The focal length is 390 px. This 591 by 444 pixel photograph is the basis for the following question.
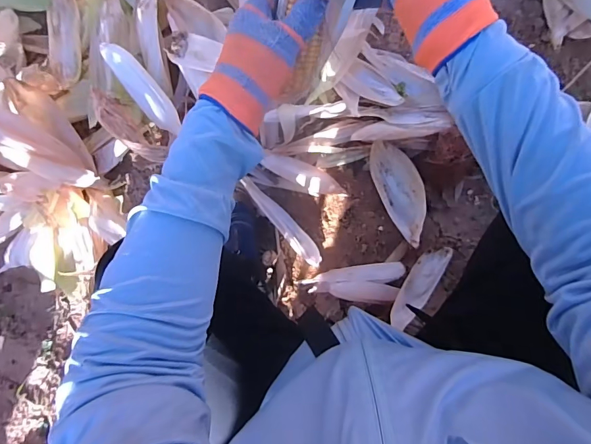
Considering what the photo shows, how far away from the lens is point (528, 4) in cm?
69.6

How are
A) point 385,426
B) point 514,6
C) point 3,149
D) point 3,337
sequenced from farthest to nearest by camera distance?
point 3,337
point 514,6
point 3,149
point 385,426

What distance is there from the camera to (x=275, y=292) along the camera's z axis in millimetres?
801

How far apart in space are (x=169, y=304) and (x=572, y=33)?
0.780 m

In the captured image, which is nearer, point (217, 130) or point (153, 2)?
point (217, 130)

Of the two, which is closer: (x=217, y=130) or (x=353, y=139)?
(x=217, y=130)

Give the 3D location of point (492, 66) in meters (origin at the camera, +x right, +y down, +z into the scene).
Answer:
(0.136, -0.107, 0.276)

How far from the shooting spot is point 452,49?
0.949 feet

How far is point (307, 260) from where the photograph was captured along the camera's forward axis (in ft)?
2.614

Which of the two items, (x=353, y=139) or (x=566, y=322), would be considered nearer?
(x=566, y=322)

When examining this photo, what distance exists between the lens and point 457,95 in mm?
301

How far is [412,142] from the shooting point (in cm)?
74.3

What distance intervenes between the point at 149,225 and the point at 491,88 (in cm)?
27.4

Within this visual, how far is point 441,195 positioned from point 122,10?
0.682 metres

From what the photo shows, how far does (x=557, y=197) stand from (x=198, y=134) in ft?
0.877

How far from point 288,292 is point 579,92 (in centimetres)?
66.1

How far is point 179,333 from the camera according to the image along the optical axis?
31.7cm

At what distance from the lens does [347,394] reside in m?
0.285

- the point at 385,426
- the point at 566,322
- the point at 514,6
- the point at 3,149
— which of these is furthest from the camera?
the point at 514,6

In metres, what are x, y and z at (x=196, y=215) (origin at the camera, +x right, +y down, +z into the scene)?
(-0.081, -0.005, 0.317)

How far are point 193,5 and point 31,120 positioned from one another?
0.348 meters

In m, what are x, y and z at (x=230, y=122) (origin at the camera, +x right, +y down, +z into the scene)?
(-0.053, -0.081, 0.318)

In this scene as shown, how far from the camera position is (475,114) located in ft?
0.973
